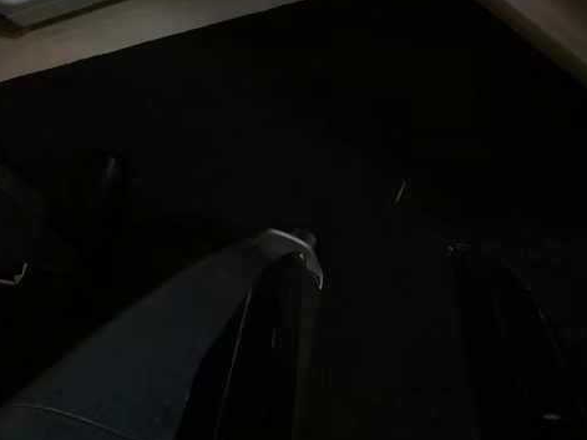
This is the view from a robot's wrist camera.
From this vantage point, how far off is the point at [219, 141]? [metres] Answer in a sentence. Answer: The depth at the point at [219, 141] is 0.614 m.
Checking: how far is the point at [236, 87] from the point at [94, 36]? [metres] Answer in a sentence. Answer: From the point at [236, 87] to the point at [94, 36] it is 0.184 m.
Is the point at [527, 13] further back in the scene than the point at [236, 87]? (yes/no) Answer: No
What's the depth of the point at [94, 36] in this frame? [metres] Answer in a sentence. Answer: The range from the camera to the point at [94, 36] is 0.617 m.
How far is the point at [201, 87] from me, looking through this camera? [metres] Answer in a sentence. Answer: The distance between the lens and the point at [201, 87] is 0.612 m.
